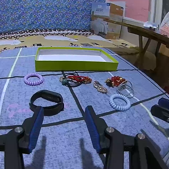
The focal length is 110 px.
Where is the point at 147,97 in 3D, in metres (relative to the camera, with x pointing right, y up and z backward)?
(0.187, -0.038, -0.280)

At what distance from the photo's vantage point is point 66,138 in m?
0.149

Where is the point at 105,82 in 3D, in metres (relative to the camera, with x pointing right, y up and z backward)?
(0.060, 0.006, -0.309)

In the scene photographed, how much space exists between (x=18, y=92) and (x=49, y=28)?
1.418 metres

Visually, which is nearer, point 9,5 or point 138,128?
point 138,128

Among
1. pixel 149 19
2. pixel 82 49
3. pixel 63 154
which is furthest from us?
pixel 149 19

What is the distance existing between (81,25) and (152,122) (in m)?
1.670

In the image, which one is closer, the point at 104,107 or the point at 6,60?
the point at 104,107

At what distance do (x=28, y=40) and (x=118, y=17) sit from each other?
1.217m

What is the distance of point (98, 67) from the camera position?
353 mm

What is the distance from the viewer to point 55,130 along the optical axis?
0.513 feet

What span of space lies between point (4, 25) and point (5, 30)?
8.0cm

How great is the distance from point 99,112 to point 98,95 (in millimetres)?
56

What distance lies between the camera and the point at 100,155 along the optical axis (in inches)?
5.28

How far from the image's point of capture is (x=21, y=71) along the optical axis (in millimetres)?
284

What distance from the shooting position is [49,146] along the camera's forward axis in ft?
0.433

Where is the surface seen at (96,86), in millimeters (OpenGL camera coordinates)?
(30, -5, -283)

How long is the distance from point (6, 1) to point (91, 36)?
4.115ft

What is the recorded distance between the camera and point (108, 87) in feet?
0.954

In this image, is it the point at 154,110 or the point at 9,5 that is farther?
the point at 9,5

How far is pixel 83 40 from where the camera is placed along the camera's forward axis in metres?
1.096

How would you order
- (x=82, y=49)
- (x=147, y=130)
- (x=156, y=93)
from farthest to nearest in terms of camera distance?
(x=82, y=49), (x=156, y=93), (x=147, y=130)

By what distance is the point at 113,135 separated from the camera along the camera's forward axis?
0.245ft
